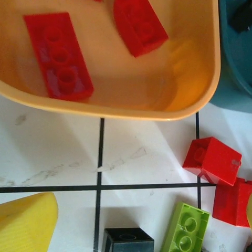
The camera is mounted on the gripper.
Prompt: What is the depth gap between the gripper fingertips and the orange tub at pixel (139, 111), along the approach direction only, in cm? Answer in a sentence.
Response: Counting only the direction the gripper points, the orange tub at pixel (139, 111) is ahead of the jaw tips by 4.7 centimetres.

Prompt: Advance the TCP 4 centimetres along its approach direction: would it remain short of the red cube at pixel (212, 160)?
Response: yes

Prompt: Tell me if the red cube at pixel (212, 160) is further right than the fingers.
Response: yes

